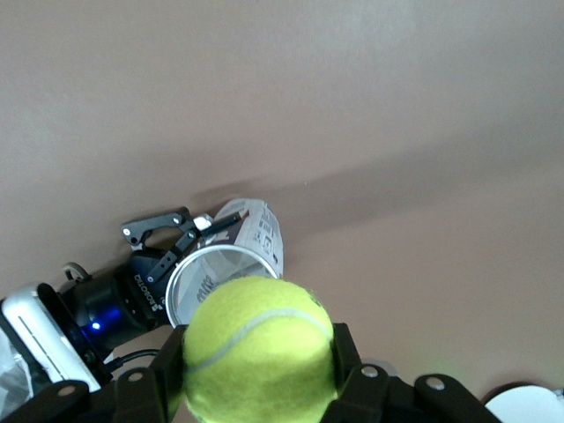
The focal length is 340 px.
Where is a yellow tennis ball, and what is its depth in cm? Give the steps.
Position in the image: (259, 335)
Endpoints: (184, 349), (330, 349)
Size in pixels = 330 - 184 = 146 px
Physical size ≈ 5.8 cm
Depth = focal length * physical size / size in pixels = 340 * 5.8 / 146 = 13.5 cm
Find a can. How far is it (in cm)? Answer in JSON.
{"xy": [248, 248], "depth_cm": 23.8}
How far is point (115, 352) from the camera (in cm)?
45.1
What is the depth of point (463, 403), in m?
0.10
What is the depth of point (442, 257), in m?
0.46
